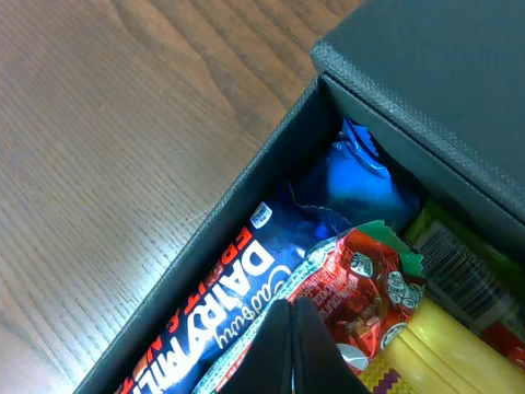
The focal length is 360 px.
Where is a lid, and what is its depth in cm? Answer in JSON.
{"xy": [503, 78], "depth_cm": 9.0}
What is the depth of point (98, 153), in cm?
20.2
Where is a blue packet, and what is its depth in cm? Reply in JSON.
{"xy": [284, 229], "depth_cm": 11.2}
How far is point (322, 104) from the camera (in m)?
0.101
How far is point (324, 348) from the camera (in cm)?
6.8
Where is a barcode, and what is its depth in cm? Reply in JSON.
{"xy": [457, 273], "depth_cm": 13.1}
